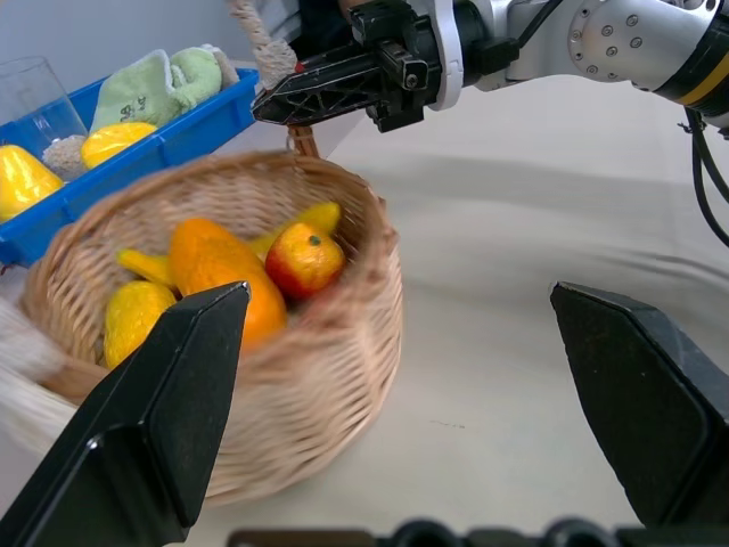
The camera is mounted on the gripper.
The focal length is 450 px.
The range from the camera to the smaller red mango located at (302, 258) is 27.2 cm.
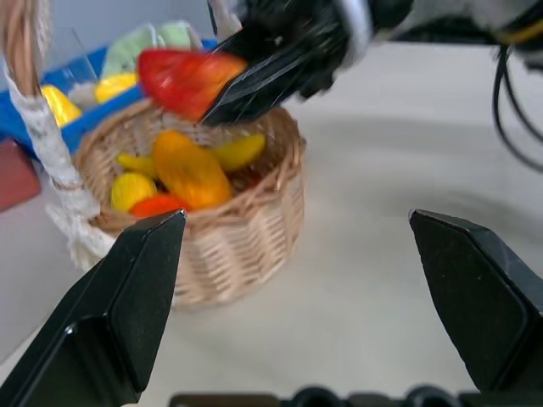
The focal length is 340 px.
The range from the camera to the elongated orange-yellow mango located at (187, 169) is 30.8 cm.
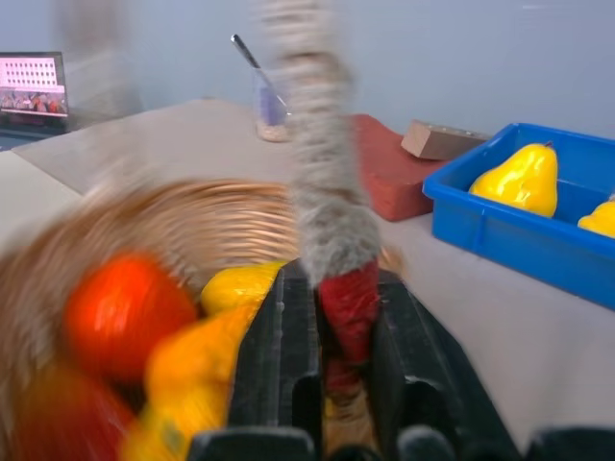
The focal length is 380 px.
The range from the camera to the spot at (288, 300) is 7.0 cm.
